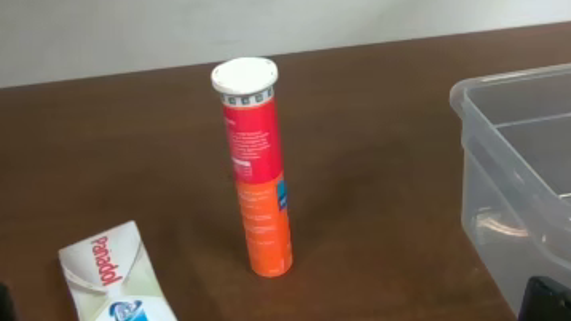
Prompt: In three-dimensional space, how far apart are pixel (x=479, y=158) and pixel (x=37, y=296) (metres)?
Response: 0.285 metres

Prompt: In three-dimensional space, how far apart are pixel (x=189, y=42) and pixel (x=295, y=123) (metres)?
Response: 0.213 metres

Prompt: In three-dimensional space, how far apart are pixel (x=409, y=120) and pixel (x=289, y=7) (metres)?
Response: 0.221 metres

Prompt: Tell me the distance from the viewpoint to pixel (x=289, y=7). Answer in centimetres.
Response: 60.1 centimetres

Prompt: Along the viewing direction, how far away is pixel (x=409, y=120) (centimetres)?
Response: 47.3 centimetres

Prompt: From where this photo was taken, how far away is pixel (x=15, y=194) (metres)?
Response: 0.435 metres

